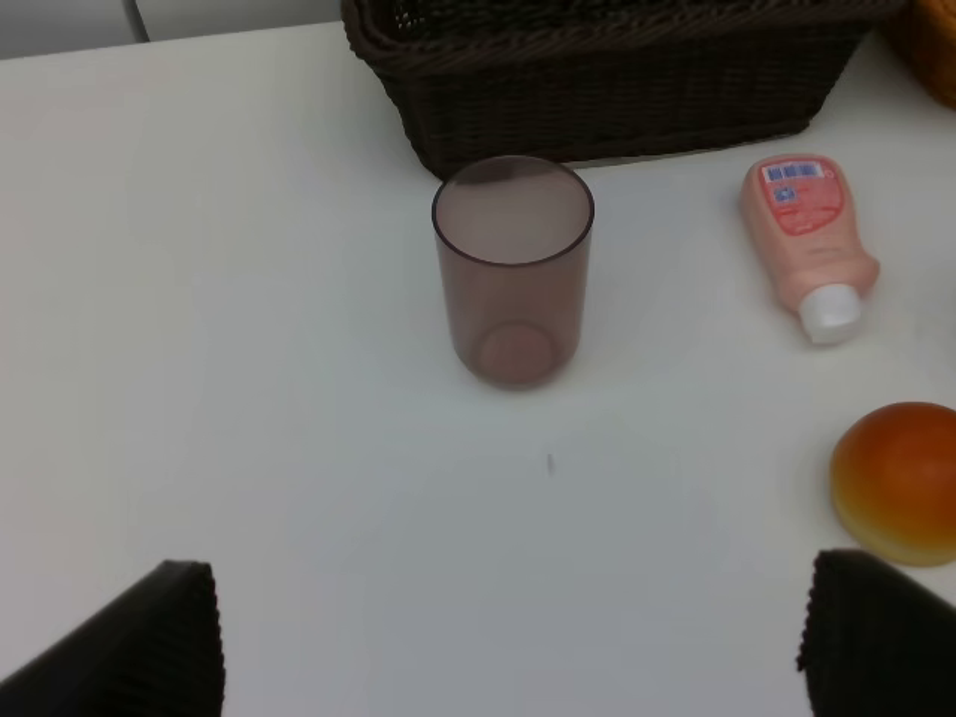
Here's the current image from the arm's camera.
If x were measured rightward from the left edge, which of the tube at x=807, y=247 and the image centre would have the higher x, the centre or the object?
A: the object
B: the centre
A: the object
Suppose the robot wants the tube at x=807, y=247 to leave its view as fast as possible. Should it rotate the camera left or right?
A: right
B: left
B: left
